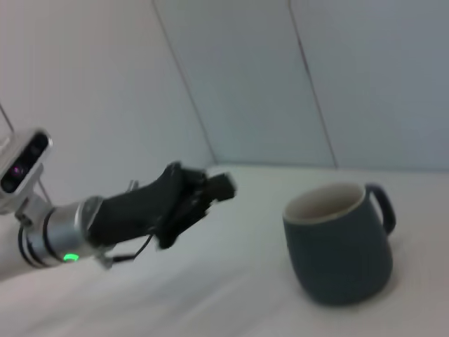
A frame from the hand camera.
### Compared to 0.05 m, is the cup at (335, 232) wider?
yes

